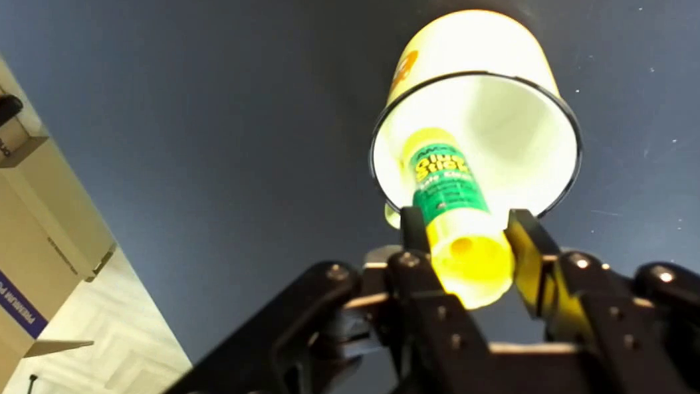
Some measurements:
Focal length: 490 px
Please tell me whether point (299, 325) or the glue stick at (448, 179) is farther from the camera.
glue stick at (448, 179)
Am I right that point (509, 337) is closer to the camera than point (580, 240), or not?
No.
Say which is more distant from the camera: point (272, 342) or point (147, 121).
point (147, 121)
Camera-wise, point (619, 144) or point (418, 312), which is closer?
point (418, 312)
What's the length of the vector from point (147, 121) to the glue stick at (448, 179)? Report lengths in mm. No need to be exact. Number only.
260
